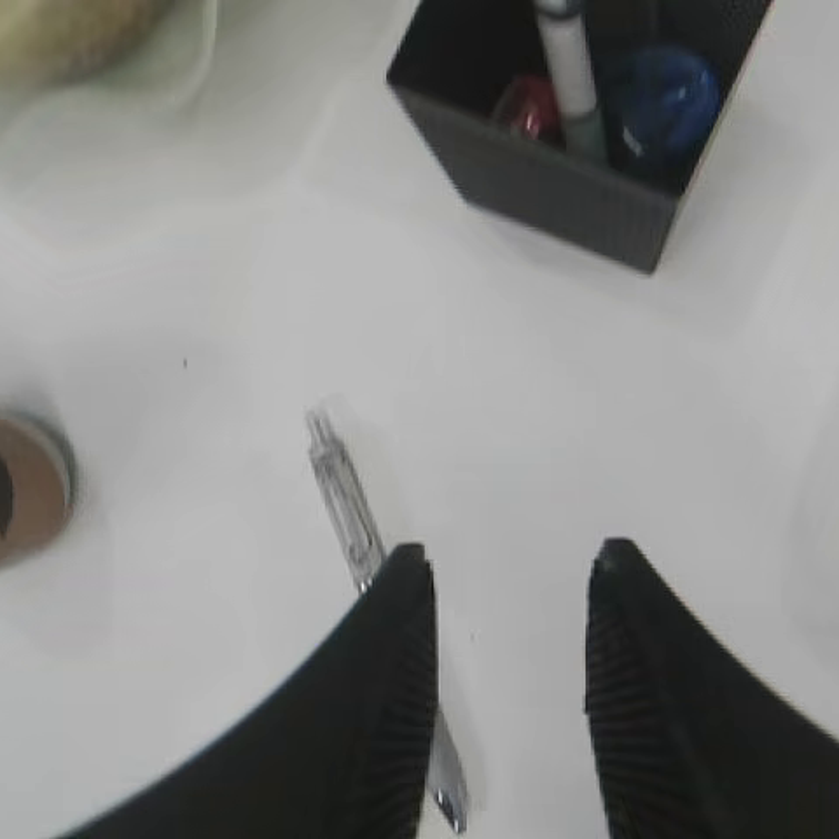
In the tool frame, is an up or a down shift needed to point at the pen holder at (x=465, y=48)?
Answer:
Up.
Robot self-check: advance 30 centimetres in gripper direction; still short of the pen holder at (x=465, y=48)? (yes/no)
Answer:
No.
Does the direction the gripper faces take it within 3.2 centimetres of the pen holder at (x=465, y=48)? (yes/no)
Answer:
No.
